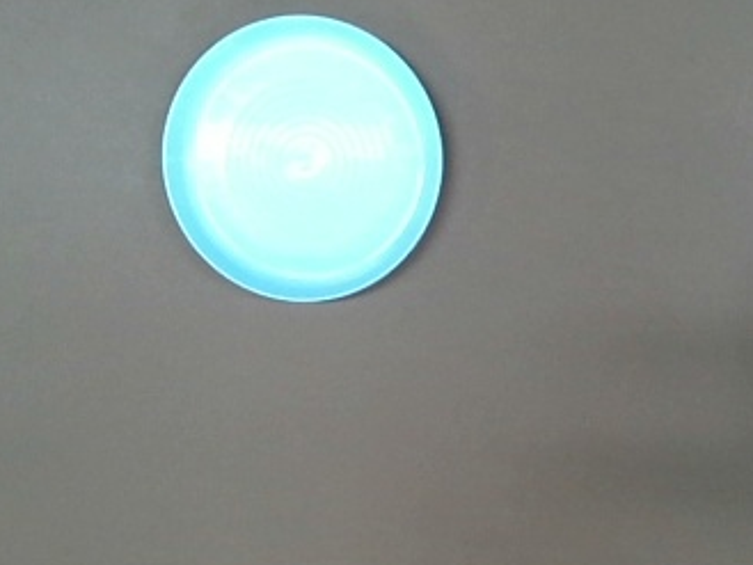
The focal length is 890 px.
Before I do anything, I need to know how wide the light blue plate at pixel (x=303, y=147) is. I need it in m. Leave out the unit.
0.185
What depth would a depth sensor at the camera report for the light blue plate at pixel (x=303, y=147) (m)? Leave out the unit.
0.591
